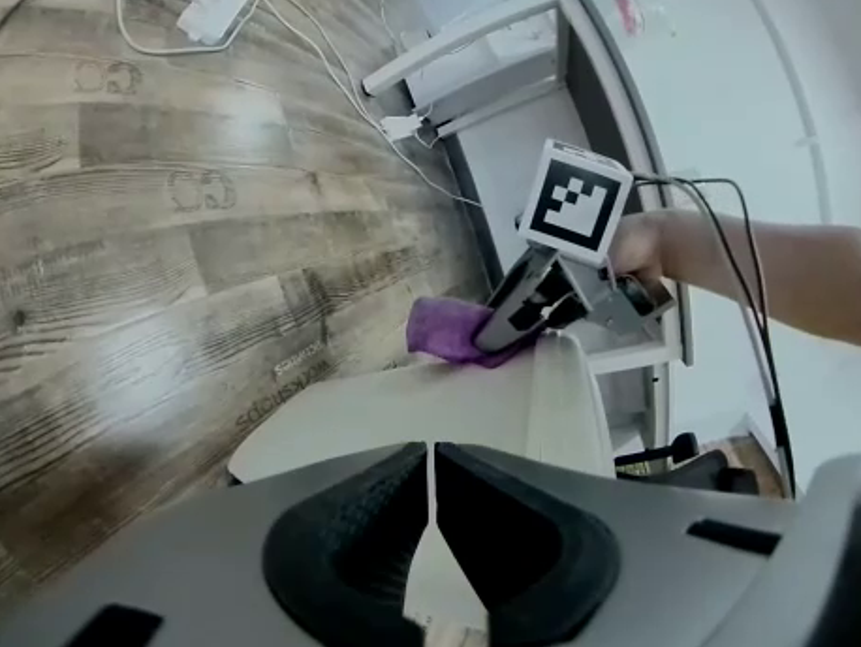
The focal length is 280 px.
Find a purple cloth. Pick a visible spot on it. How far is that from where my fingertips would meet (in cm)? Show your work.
Where the fingertips would meet: pixel (449, 436), depth ≈ 11.0 cm
Purple cloth: pixel (440, 328), depth ≈ 28.6 cm
Forward = object depth - fingertip depth = 28.6 - 11.0 = 17.6 cm
Right of the fingertips ≈ 0.3 cm
Down from the fingertips ≈ -3.0 cm
Distance = √(forward² + right² + down²) = √(17.6² + 0.3² + (-3.0)²) = 17.9 cm
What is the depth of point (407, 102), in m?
1.145
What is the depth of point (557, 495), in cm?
6.3
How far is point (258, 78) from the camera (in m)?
0.438
